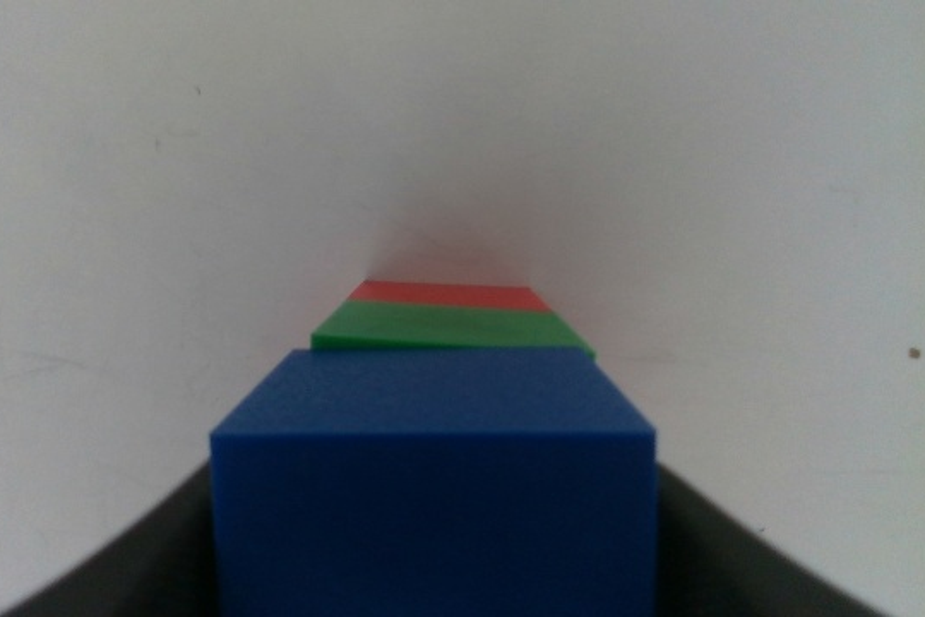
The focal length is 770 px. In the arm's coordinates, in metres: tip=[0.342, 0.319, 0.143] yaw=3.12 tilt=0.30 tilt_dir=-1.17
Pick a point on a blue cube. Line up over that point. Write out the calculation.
Blue cube: at (429, 497)
Spot straight below the gripper: (430, 513)
Gap right in the image ≈ 0.001 m
Gap up in the image ≈ 0.008 m
Image right, in the arm's axes = (cos(yaw), sin(yaw)) = (cos(3.12), sin(3.12)) = (-1.000, 0.022)
Image up, in the arm's axes = (-sin(yaw), cos(yaw)) = (-0.022, -1.000)
Move = gap right × image right + gap up × image up = 0.001 × (-1.000, 0.022) + 0.008 × (-0.022, -1.000) = (-0.001, -0.008) m
New position = tip + move = (0.342, 0.319) + (-0.001, -0.008) = (0.341, 0.311) m
Length of the move = √((-0.001)² + (-0.008)²) = 0.008 m
Lined up already (within 0.02 m)? 0.008 < 0.02, so yes
